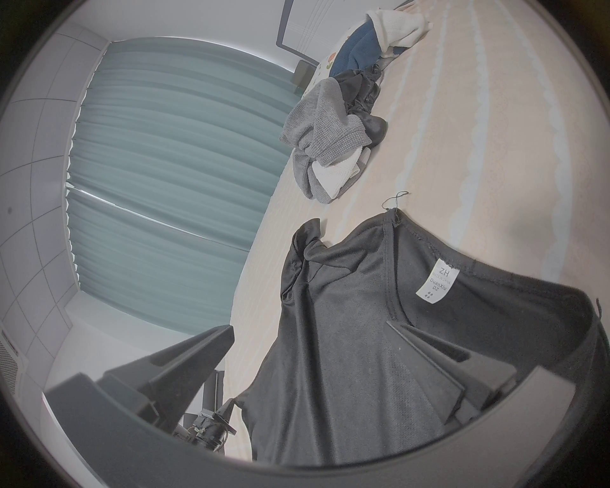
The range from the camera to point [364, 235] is 16 cm.
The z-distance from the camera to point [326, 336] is 19 cm.
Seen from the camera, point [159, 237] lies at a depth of 133 cm.
